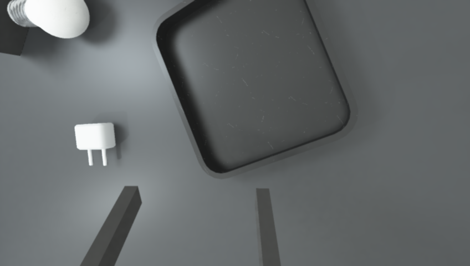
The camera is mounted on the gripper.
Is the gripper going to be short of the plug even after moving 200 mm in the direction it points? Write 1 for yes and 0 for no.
0
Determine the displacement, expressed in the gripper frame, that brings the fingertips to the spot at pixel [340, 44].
99 mm right, 62 mm up, 92 mm forward
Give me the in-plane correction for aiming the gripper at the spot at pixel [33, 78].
217 mm left, 6 mm up
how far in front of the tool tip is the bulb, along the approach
about 135 mm
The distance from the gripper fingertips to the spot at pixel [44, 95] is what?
about 261 mm
